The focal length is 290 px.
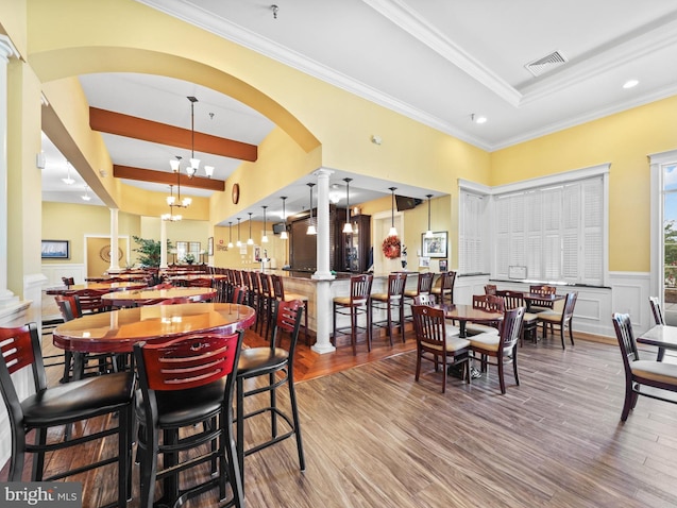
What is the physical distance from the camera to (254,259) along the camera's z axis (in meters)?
10.6

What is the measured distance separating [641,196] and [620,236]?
2.09 ft

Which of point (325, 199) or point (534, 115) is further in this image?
point (534, 115)

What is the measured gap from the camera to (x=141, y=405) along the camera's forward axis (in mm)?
1283

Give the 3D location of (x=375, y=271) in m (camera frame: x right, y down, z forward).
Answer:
(1.06, 0.50, 8.39)

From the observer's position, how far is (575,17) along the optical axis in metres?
3.01

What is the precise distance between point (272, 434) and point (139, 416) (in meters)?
1.07

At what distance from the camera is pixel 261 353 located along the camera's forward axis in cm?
189

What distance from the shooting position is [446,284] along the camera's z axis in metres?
5.02

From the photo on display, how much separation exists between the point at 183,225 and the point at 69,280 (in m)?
6.92

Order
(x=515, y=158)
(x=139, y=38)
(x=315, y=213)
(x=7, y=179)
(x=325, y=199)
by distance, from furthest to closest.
(x=315, y=213)
(x=515, y=158)
(x=325, y=199)
(x=139, y=38)
(x=7, y=179)

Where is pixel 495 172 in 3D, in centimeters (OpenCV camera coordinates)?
(328, -170, 610)

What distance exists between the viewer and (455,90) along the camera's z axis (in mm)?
4192

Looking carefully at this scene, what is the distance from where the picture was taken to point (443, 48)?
3366 millimetres

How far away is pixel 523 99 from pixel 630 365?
3.98m

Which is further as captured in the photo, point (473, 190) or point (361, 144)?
point (473, 190)

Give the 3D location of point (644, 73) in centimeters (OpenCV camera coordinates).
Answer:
(396, -233, 379)

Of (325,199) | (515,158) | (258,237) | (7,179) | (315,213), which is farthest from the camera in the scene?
(258,237)

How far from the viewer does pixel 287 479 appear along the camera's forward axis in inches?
66.8

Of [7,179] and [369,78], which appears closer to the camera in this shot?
[7,179]

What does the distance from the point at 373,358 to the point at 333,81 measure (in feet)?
12.1

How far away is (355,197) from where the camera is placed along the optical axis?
8.15m

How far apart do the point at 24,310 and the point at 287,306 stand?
193cm
